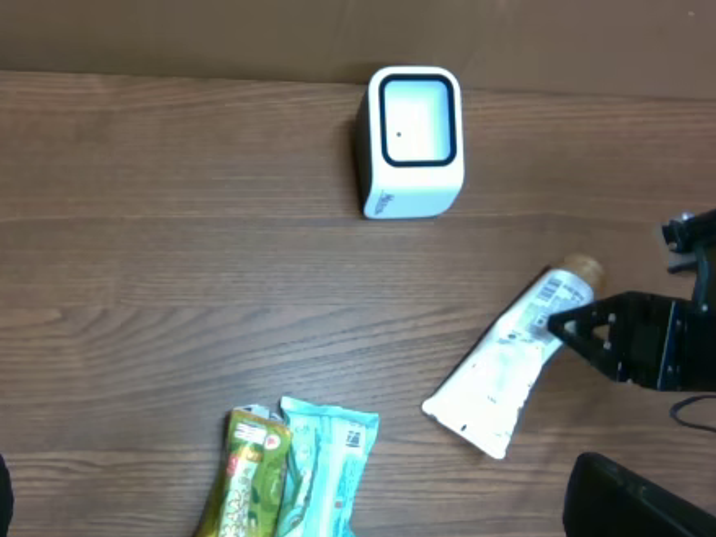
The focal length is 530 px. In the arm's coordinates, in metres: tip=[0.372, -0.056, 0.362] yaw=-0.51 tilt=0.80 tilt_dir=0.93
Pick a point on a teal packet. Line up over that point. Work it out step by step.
Teal packet: pixel (333, 431)
Where the gripper would land: (218, 478)
Gap right in the image ≈ 0.095 m
Gap up in the image ≈ 0.038 m
Image right, in the arm's axes = (cos(yaw), sin(yaw)) = (cos(-0.51), sin(-0.51)) = (0.873, -0.488)
Image up, in the arm's axes = (-sin(yaw), cos(yaw)) = (0.488, 0.873)
Move = gap right · image right + gap up · image up = 0.095 · (0.873, -0.488) + 0.038 · (0.488, 0.873) = (0.101, -0.013) m
Goal = tip + move = (0.372, -0.056) + (0.101, -0.013) = (0.473, -0.069) m
Distance to move = √(0.101² + (-0.013)²) = 0.102 m
Lined up before moving (within 0.02 m)? 0.102 ≥ 0.02, so no
